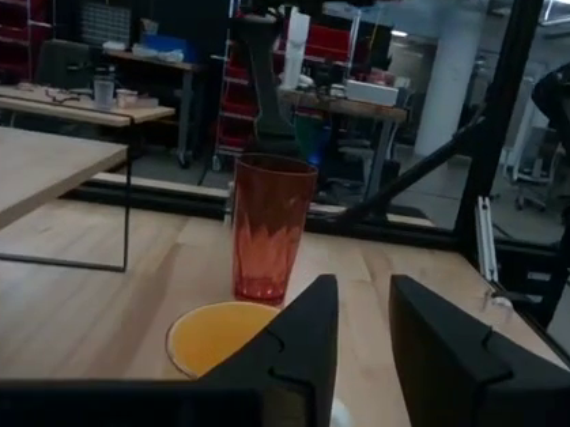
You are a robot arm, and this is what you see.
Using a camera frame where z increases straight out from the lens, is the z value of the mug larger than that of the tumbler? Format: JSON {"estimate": "no"}
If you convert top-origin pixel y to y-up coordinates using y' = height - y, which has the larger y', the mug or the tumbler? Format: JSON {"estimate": "the tumbler"}
